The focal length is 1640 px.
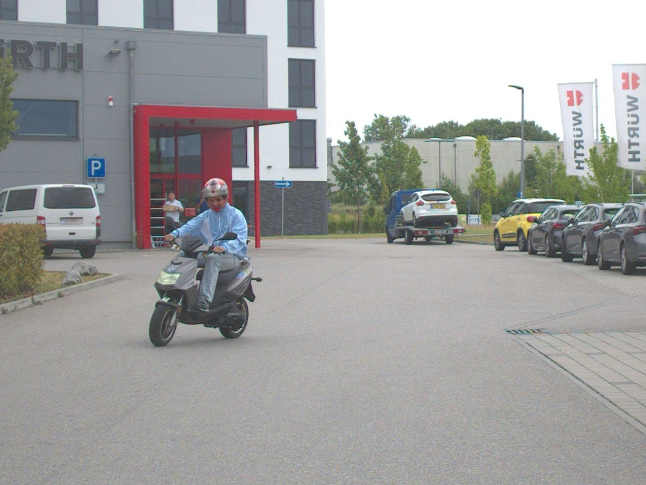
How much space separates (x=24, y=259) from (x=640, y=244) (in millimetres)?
14504

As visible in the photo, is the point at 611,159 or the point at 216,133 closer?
the point at 216,133

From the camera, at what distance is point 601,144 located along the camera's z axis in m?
67.3

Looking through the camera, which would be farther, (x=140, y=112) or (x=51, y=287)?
(x=140, y=112)

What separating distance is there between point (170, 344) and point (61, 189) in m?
26.9

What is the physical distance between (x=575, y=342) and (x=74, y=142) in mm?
33758

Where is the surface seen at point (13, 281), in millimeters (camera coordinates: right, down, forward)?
(-4228, 527, 22553)

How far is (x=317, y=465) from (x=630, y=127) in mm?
52244

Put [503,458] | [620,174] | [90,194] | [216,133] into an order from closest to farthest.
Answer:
1. [503,458]
2. [90,194]
3. [216,133]
4. [620,174]

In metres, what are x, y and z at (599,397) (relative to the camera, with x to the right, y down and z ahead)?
(2.13, 1.19, 12.64)

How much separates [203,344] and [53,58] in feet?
109

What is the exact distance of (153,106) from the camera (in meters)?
50.1

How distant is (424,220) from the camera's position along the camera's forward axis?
69911mm

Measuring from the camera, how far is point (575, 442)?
1030 centimetres

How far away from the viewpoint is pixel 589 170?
67.5m

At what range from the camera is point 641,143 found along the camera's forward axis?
5989 cm

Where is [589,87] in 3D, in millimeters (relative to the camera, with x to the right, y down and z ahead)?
(10972, -6342, 67238)

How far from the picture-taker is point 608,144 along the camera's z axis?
6719 cm

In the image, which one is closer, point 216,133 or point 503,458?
point 503,458

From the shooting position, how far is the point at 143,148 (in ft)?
165

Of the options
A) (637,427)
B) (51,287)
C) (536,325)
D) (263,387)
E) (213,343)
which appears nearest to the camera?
(637,427)

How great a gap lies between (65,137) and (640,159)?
2224 cm

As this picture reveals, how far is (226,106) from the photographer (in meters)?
50.9
